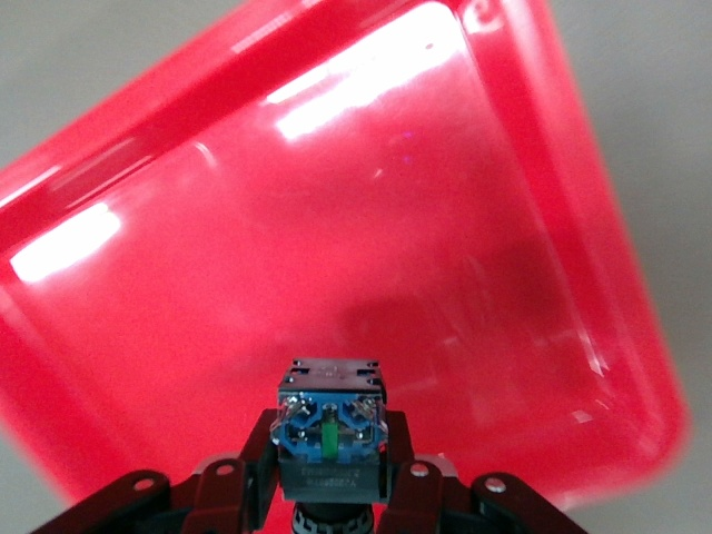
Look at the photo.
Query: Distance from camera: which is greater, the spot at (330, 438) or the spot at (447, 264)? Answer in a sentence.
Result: The spot at (447, 264) lies farther out.
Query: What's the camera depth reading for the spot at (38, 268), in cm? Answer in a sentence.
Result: The depth is 23.3 centimeters.
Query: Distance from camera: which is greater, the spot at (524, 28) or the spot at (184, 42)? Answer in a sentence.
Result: The spot at (184, 42) is further away.
